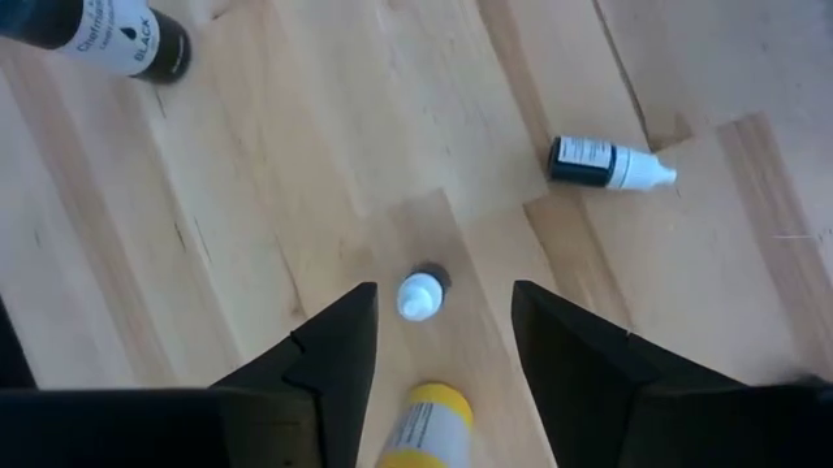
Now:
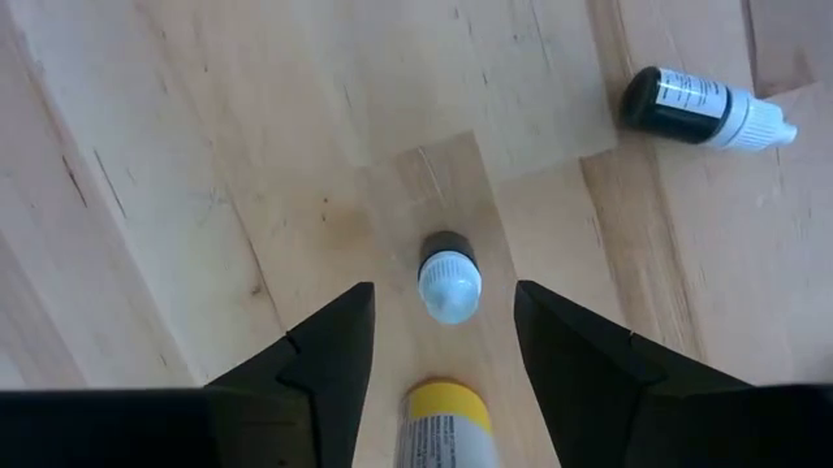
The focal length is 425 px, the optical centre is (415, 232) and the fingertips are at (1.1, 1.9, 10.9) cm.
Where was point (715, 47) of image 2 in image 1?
[612, 117]
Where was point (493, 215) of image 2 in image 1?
[462, 248]
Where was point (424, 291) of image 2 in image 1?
[414, 309]
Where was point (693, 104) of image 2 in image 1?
[585, 159]
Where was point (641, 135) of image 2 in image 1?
[565, 184]
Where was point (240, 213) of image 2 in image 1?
[284, 255]
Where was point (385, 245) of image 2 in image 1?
[385, 274]
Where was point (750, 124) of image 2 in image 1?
[633, 170]
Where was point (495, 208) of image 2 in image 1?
[463, 243]
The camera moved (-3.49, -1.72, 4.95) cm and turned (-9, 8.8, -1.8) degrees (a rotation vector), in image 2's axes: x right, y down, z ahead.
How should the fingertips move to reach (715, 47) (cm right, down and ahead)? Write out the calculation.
Same point in image 1: (612, 117)
Lens distortion: small
Corrected for the turn = (612, 117) rotated by (9, -8.8, 1.8) degrees = (550, 56)
Shift in x = 550 - 715 = -165 px
Pixels from centre = 550 - 415 = 135 px
Depth = (focal length * move right - pixels from centre * move ahead) / shift = (425 * (-3.49) - 135 * 4.95) / (-165) = (-1483.25 - 668.25) / (-165) = -2151.5 / (-165) = 13.0 cm
Right of the camera: about 9.3 cm
Down from the camera: about -5.8 cm
Offset = (right, down, depth) - fingertips = (9.3, -5.8, 13.0) - (1.1, 1.9, 10.9) = (8.2, -7.7, 2.1) cm
Between the fingers? no
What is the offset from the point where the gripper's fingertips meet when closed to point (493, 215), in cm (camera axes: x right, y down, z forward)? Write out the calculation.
Same point in image 1: (462, 248)
Lens distortion: small
Corrected for the turn = (462, 248) rotated by (9, -8.8, 1.8) degrees = (397, 181)
Shift in x = 397 - 493 = -96 px
Pixels from centre = 397 - 415 = -18 px
Depth = (focal length * move right - pixels from centre * move ahead) / shift = (425 * (-3.49) - (-18) * 4.95) / (-96) = (-1483.25 - (-89.1)) / (-96) = -1394.15 / (-96) = 14.5 cm
Right of the camera = (x - centre x) * depth / focal length = (493 - 415) * 14.5 / 425 = 2.7 cm
Down from the camera = (y - centre y) * depth / focal length = (215 - 232) * 14.5 / 425 = -0.6 cm
Offset = (right, down, depth) - fingertips = (2.7, -0.6, 14.5) - (1.1, 1.9, 10.9) = (1.6, -2.5, 3.6) cm
Between the fingers? no
